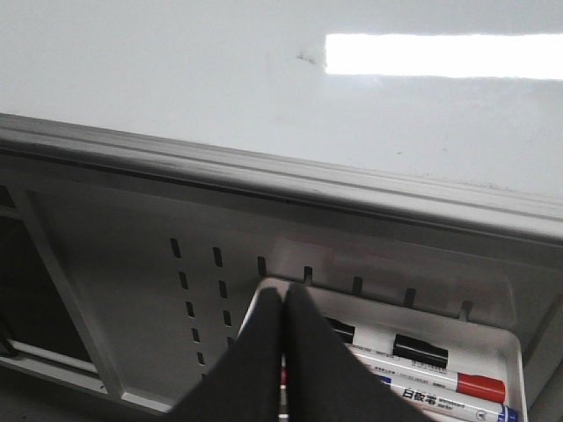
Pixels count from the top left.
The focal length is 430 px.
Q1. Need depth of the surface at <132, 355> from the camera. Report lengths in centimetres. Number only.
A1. 52.7

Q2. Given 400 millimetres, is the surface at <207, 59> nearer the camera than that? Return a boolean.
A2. True

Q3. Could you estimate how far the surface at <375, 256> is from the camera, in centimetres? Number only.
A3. 31.9

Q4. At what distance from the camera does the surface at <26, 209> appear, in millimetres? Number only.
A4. 392

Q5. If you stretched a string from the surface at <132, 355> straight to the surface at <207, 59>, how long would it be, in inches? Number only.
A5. 16.1

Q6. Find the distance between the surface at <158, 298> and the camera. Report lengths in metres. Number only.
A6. 0.434

